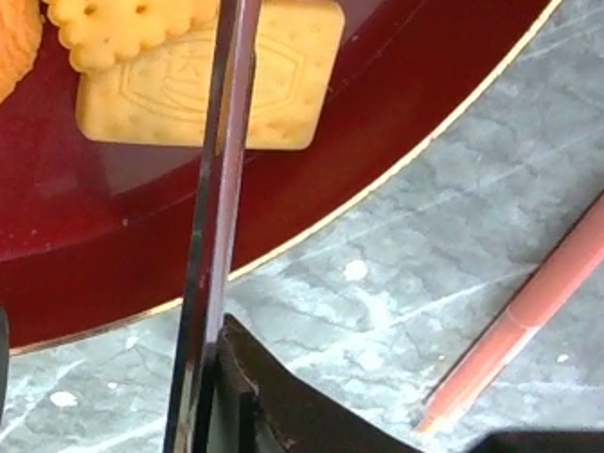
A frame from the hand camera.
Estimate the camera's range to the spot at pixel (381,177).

183 millimetres

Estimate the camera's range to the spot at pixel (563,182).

244 millimetres

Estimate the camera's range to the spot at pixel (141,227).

193 millimetres

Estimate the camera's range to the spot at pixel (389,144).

184 millimetres

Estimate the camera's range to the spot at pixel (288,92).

178 millimetres

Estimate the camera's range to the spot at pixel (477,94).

178 millimetres

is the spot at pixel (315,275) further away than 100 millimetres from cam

Yes

